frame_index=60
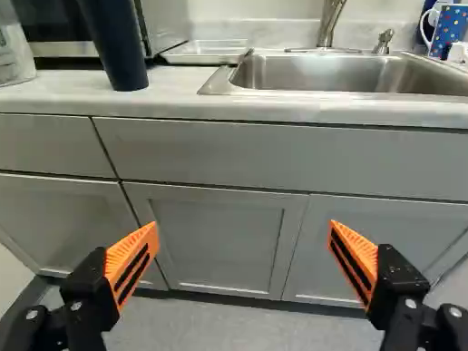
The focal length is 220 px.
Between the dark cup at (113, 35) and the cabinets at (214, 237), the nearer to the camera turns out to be the dark cup.
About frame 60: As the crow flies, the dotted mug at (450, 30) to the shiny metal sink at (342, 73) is 31.5 cm.
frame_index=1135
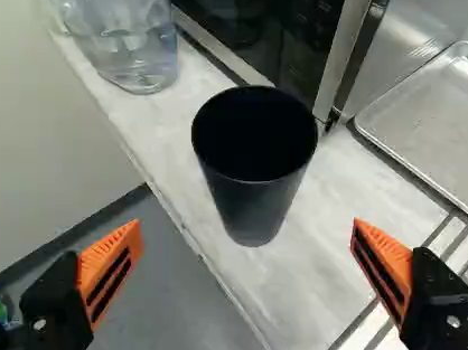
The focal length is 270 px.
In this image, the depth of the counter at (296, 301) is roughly 28.3 cm.
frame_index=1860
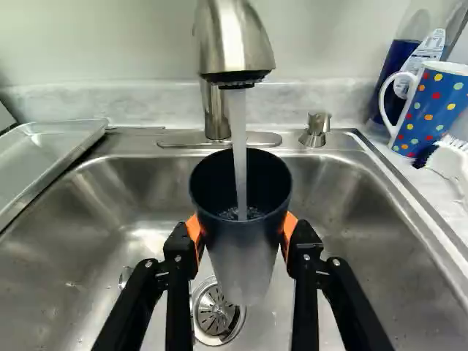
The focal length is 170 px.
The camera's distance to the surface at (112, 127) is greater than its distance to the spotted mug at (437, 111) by 16.3 cm.
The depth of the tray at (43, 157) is 34.1 cm.
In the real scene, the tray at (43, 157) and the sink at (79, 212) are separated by 15.0 cm, point to point.
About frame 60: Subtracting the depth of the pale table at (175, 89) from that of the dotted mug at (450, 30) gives 17.2 cm.
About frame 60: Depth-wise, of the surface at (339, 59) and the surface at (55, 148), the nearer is the surface at (55, 148).
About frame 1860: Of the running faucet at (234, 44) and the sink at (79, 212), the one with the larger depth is the sink.
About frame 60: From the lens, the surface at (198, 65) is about 60.9 cm away.
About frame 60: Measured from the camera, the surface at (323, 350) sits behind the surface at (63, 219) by 14.2 cm.
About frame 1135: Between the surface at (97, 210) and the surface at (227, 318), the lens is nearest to the surface at (227, 318).
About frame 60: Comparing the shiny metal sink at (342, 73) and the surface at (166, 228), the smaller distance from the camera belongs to the surface at (166, 228).
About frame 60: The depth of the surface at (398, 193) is 45.6 cm.
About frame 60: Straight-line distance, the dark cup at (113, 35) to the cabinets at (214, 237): 49.9 cm.
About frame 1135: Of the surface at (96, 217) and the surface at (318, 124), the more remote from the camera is the surface at (96, 217).
